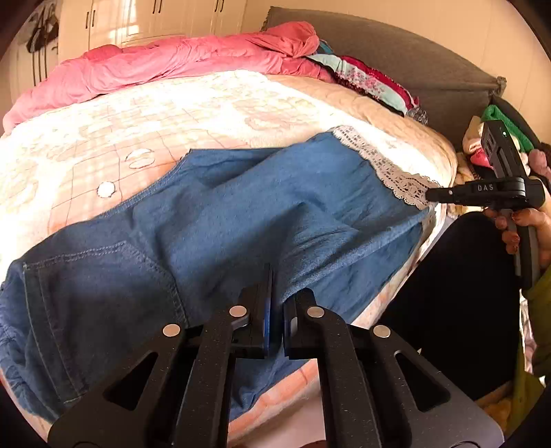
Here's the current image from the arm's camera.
Out of point <191, 336> and point <124, 121>, which one is the farther away? Format: JSON
=> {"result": "point <124, 121>"}
Please compare point <404, 106> and point <206, 196> and say which is nearer to the camera. Format: JSON
=> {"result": "point <206, 196>"}
From the viewpoint of this shot, is point <372, 141> under 0.21 m away? Format: JSON
=> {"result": false}
Which one is deeper in the image, point <156, 118> or point <215, 250>? Format: JSON
=> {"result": "point <156, 118>"}
Give me the direct distance from point <156, 118> to point <372, 141>. In metres, please. Format: JSON
=> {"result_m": 0.44}
what's the real distance point <404, 106> to point <191, 336>
In metres, please. Format: JSON
=> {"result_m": 1.17}
